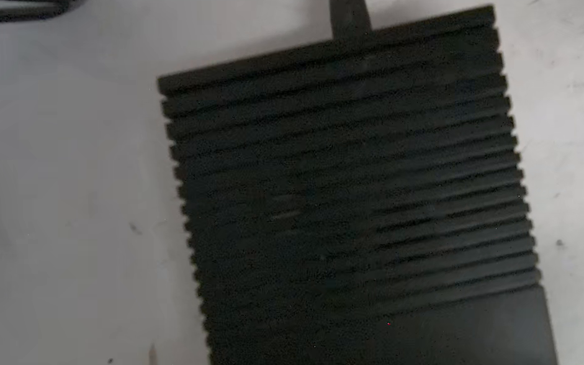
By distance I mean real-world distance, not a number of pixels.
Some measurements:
- Based on this photo, what's the distance between the spot at pixel (441, 192) and the spot at pixel (403, 71)?
- Approx. 23 mm
- Let me know the depth of the spot at pixel (76, 277).
- Approx. 122 mm
- Of the spot at pixel (128, 273) and the spot at pixel (441, 192), which one is farther from the camera?
- The spot at pixel (128, 273)
- How far does the camera sit from the spot at pixel (488, 232)?
- Approx. 71 mm
- Check whether the spot at pixel (136, 193) lies at a greater depth than the spot at pixel (336, 305). (Y/N)
- Y
